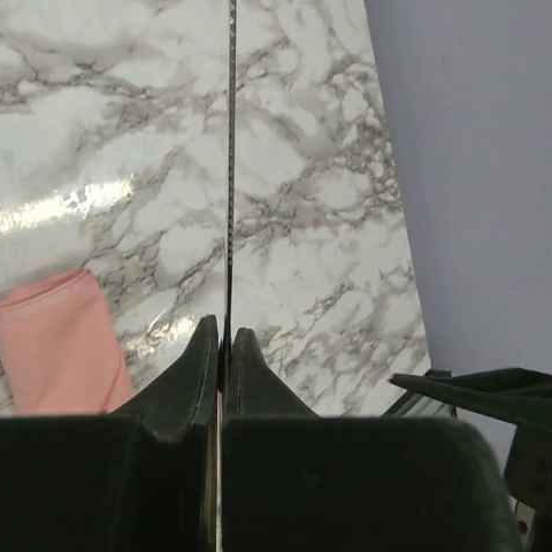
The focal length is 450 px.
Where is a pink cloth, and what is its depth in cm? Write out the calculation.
Pixel: (52, 332)
Edge pixels: (4, 369), (112, 333)
Apparent size = √((112 - 4)² + (369 - 333)²) = 114 px
Real size ≈ 8.2 cm
Distance = focal length × real size / apparent size = 450 × 8.2 / 114 = 32.4 cm
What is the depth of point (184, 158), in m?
0.433
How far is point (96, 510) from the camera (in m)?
0.034
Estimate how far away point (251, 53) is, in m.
0.484
